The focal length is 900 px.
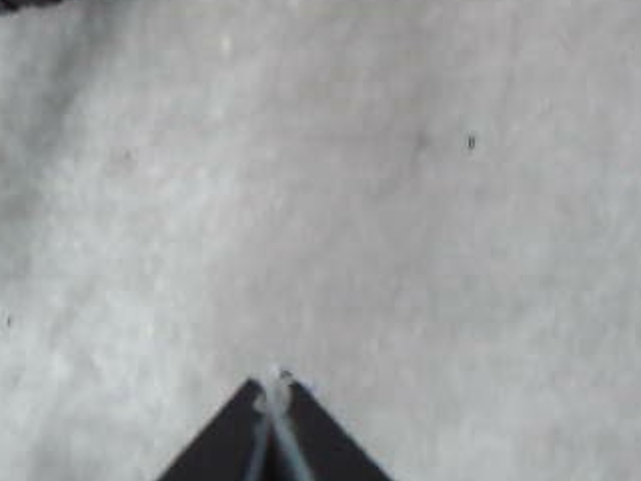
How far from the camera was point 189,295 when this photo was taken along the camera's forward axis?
1.481 feet

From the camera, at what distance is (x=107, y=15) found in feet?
1.85

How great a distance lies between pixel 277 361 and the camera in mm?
408

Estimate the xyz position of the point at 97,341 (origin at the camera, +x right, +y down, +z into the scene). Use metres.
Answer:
(-0.120, 0.054, 0.481)

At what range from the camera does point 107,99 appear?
539mm

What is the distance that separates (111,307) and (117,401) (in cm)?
5.2

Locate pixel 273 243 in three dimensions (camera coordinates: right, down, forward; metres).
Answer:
(-0.022, 0.001, 0.429)

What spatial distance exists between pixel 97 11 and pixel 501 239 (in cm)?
33.4

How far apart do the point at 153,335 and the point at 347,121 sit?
148 mm

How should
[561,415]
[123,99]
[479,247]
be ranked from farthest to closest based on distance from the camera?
[123,99] > [479,247] > [561,415]

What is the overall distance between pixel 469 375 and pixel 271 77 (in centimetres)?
19.3

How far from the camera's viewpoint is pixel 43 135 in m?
0.57

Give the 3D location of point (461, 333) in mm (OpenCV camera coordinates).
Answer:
(56, 37, 360)

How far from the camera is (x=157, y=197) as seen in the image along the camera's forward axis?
0.49 meters

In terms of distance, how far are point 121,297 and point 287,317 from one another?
115mm

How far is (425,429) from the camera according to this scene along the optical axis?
358mm

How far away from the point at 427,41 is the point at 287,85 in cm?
7.9

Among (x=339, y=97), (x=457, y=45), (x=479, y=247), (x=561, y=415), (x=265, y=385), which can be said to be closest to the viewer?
(x=265, y=385)

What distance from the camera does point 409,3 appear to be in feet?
1.39

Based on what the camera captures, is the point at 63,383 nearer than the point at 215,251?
No

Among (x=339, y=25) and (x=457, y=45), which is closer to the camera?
(x=457, y=45)

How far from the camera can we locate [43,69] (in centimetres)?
58.9
